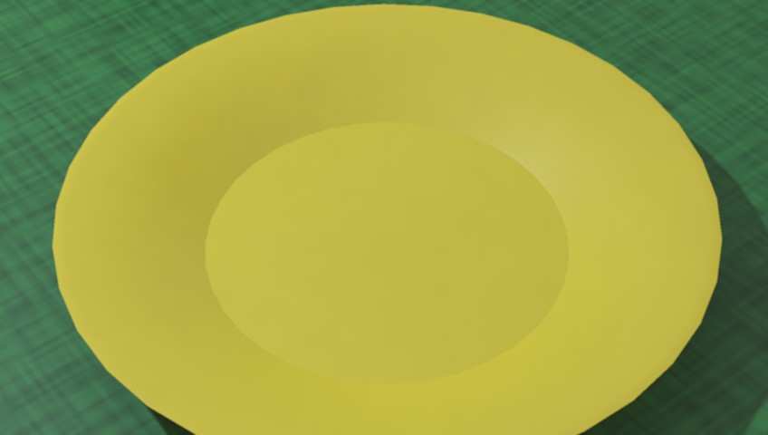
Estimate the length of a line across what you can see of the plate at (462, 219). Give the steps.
Real size ≈ 16.9 cm
Endpoints: (55, 219), (718, 219)
Apparent size = 718 - 55 = 663 px
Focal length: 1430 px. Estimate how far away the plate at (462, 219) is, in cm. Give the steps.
Depth = focal length × real size / apparent size = 1430 × 16.9 / 663 = 36.5 cm
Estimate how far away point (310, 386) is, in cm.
34.1
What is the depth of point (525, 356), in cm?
34.8
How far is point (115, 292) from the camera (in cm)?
35.2
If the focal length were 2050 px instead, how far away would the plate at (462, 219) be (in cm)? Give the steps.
Depth = focal length × real size / apparent size = 2050 × 16.9 / 663 = 52.3 cm
